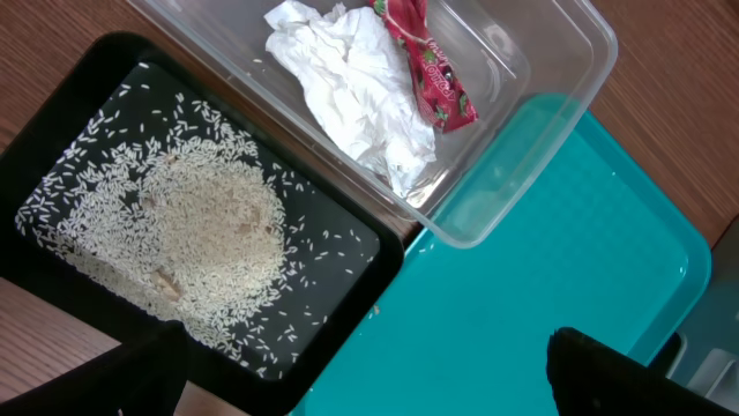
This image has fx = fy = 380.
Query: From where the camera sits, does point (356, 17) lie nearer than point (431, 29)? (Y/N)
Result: Y
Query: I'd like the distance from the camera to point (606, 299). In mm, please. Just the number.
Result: 402
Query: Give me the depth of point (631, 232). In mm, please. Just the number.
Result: 399
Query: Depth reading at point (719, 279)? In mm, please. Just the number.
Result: 407
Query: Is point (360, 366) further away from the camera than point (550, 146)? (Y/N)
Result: Y
